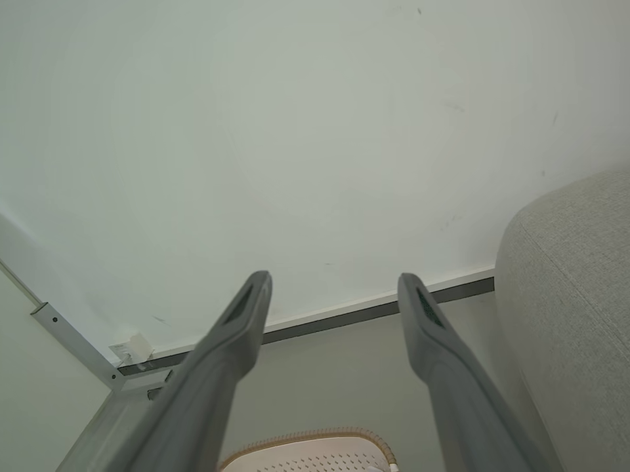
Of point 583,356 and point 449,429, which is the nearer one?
point 449,429

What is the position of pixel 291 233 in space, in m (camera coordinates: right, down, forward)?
(-0.056, -0.006, 0.745)

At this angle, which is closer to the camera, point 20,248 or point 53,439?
point 53,439

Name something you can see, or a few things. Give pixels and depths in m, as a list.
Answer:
- basket [313,452]: 0.473 m

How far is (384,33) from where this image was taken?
53.9 centimetres

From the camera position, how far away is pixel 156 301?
0.916 meters

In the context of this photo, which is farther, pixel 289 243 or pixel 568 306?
pixel 289 243

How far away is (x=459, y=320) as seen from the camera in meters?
0.699

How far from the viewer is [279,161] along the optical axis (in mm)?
672

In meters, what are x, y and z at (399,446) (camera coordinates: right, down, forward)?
(0.147, 0.371, 0.527)

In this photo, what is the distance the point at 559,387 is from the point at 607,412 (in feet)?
0.219

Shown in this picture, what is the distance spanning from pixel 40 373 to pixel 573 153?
1.252 meters

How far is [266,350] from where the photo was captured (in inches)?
35.61

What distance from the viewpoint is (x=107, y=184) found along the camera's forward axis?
764 mm

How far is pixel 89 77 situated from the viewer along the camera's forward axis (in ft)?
2.153

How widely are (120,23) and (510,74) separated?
683mm

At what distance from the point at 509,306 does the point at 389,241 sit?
34.1 cm

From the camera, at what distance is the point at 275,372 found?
2.687ft
